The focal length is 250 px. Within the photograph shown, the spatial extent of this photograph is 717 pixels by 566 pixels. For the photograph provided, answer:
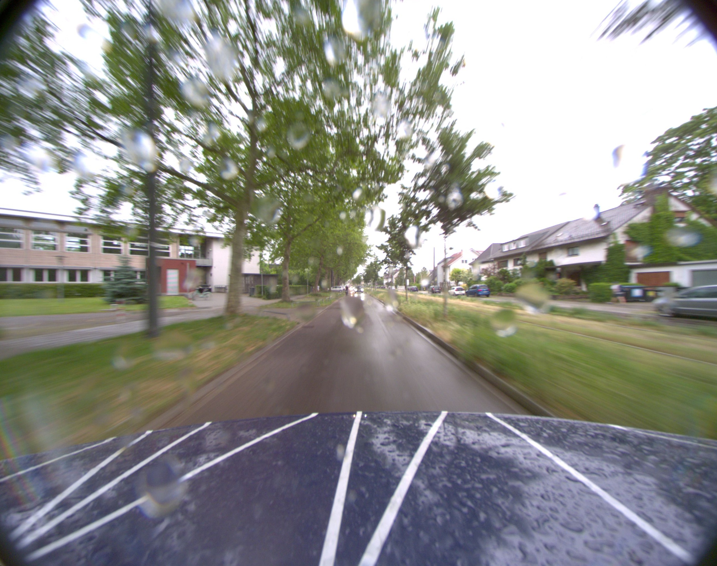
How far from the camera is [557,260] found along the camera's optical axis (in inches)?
1230

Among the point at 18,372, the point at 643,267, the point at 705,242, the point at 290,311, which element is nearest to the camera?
the point at 18,372

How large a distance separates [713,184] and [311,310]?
173 ft

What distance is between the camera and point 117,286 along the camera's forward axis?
17.6 metres

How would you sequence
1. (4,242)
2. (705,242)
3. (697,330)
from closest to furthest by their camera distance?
1. (697,330)
2. (705,242)
3. (4,242)

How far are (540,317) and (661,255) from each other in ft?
74.3

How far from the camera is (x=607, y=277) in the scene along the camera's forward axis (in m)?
24.8

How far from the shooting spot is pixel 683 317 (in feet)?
39.8

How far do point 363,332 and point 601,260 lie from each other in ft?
97.7

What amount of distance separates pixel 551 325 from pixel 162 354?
43.2 ft

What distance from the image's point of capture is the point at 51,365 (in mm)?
4949

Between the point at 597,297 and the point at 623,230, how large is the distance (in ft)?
31.9

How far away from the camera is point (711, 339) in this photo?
24.8 ft

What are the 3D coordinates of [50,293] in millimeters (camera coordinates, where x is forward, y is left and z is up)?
(19810, 24325, -599)

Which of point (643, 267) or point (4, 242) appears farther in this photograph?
point (4, 242)

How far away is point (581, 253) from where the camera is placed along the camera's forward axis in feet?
91.6

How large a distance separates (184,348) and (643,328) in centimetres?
1548

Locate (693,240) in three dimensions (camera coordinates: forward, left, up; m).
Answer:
(24.33, -32.21, 4.33)

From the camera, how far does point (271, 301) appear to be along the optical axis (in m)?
25.5

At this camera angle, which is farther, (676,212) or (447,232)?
(676,212)

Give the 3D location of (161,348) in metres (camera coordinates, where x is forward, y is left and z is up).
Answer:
(6.40, 5.03, -1.60)

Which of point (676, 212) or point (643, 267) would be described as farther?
point (676, 212)

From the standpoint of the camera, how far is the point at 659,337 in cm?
809
